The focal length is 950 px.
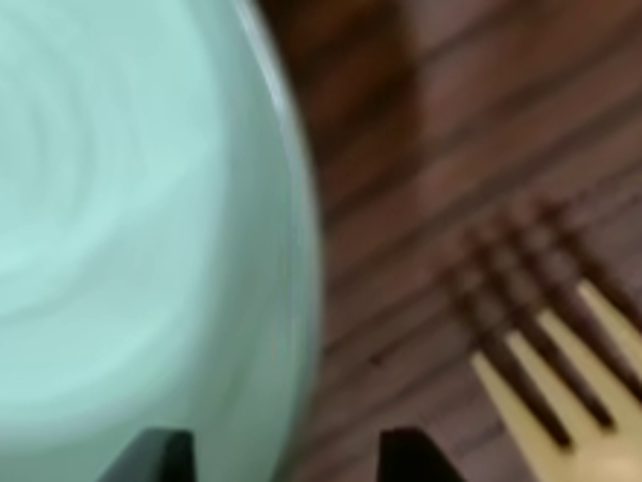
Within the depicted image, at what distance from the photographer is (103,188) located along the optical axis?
0.129 metres

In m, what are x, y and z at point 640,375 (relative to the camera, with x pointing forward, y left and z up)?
(0.130, -0.042, -0.017)

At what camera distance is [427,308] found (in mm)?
134

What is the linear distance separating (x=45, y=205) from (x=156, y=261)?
1.8 cm

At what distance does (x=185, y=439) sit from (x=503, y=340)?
5.6cm

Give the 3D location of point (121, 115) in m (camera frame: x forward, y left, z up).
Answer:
(0.124, 0.027, 0.017)

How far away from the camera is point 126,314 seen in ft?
0.444

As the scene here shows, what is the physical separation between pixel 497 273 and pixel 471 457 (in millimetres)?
29

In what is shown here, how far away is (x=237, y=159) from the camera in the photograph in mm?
122

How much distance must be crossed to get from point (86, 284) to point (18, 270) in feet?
0.034

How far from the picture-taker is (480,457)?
0.141m

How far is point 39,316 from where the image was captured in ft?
0.453

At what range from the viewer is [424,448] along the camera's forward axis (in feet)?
0.293

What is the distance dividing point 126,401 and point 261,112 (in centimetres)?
4.9

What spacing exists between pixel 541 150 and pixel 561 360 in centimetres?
3.0

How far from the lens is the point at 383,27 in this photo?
12.1cm

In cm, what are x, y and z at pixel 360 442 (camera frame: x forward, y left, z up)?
(14.3, -0.5, -2.9)

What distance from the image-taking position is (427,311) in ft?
0.440
